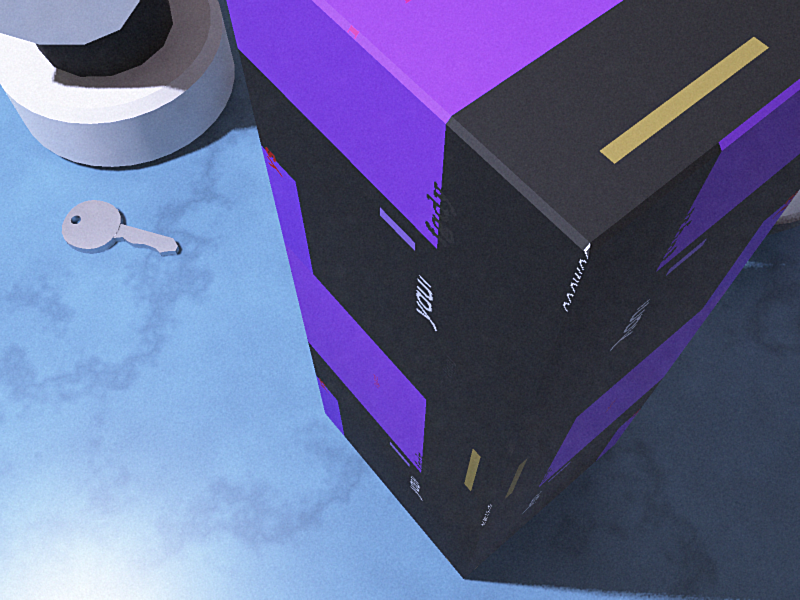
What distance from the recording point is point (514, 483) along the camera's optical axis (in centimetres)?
18.4

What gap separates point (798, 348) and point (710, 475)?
0.06m

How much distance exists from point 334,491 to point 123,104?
164 millimetres

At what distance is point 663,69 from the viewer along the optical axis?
100 millimetres

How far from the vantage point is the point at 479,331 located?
0.13 m

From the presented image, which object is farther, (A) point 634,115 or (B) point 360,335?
(B) point 360,335

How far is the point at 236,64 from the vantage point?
0.37m

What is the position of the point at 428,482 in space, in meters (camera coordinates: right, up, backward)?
(0.008, -0.049, -0.225)

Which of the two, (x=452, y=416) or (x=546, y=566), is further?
(x=546, y=566)

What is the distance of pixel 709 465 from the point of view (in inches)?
11.39

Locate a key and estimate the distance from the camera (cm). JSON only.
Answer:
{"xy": [108, 230], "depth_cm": 32.9}

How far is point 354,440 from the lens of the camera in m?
0.28

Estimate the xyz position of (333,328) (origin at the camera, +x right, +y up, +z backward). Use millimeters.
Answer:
(-16, -7, -207)

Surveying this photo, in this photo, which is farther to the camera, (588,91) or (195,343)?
(195,343)

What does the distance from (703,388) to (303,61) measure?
22.8cm

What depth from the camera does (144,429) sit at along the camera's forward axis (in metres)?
0.30

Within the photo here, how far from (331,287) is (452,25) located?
0.294 ft

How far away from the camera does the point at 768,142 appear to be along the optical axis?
10.9cm
